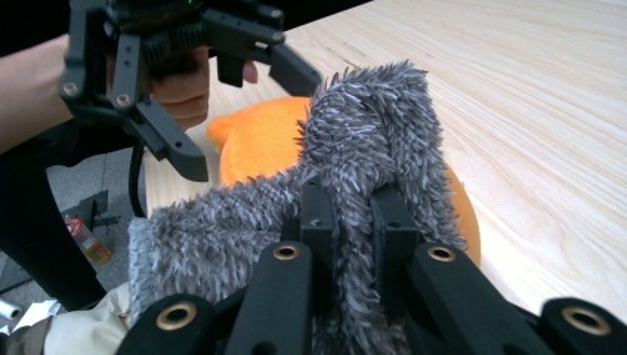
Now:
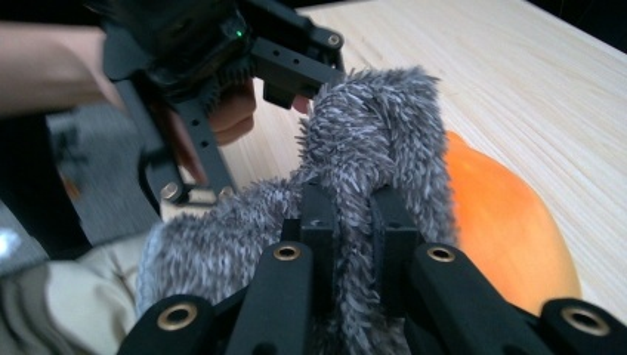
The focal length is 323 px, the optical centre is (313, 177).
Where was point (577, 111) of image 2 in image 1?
[587, 62]
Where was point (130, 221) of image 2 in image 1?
hidden
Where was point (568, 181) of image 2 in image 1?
[590, 132]
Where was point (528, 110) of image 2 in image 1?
[529, 72]
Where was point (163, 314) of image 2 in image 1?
on the gripper
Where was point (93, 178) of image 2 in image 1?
[123, 236]
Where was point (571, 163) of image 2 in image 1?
[590, 114]
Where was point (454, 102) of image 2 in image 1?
[445, 80]
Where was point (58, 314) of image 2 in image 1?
out of view
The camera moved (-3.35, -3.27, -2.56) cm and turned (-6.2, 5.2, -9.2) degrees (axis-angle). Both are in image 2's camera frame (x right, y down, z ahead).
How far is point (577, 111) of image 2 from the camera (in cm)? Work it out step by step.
In image 1: (587, 62)
Lens distortion: small
Corrected for the turn = (587, 62) rotated by (6.2, -5.2, 9.2) degrees = (565, 73)
Shift in y = 73 − 111 = -38 px
Pixels from centre = 73 − 177 = -104 px
Depth = (focal length × move down − pixels from centre × move ahead) / shift = (323 × (-3.27) − (-104) × (-2.56)) / (-38) = (-1056.21 − 266.24) / (-38) = -1322.45 / (-38) = 34.8 cm
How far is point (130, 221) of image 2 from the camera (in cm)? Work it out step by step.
In image 1: hidden, so can't triangulate
Depth by eye ≈ 105.0 cm
